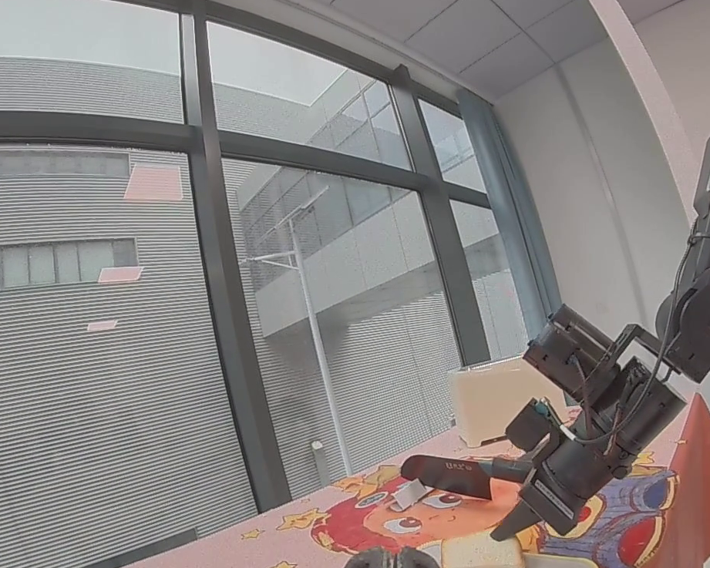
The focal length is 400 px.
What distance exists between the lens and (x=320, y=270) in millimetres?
1817

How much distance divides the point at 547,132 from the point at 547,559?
10.775ft

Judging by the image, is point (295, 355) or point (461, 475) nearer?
point (461, 475)

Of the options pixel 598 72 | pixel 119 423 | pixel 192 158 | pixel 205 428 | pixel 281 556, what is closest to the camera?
pixel 281 556

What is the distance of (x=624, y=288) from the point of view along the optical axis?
2.454 m

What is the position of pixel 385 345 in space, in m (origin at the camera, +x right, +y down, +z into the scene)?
(0.145, 0.298, 1.924)

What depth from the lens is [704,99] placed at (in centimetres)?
191.1

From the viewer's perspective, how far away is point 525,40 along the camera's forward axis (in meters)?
2.553

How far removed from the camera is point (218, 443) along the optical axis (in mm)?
1319

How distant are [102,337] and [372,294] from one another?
3.959 feet

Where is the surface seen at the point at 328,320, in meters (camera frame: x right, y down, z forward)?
(-0.116, 0.158, 1.757)

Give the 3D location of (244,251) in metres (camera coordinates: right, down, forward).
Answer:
(-0.443, -0.135, 1.601)

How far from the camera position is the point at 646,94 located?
1418 millimetres

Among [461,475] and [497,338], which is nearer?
[461,475]

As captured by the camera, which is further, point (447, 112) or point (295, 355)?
point (447, 112)

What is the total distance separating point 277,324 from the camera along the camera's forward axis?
1591mm

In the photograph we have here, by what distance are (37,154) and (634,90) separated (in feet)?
11.222

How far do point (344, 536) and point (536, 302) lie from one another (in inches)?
98.13

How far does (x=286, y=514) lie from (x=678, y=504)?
0.567m

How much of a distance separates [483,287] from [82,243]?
228.9 cm

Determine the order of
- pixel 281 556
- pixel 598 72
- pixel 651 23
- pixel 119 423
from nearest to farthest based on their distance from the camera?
pixel 281 556, pixel 119 423, pixel 651 23, pixel 598 72

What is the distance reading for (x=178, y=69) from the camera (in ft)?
5.499

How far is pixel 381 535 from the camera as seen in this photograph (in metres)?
0.435
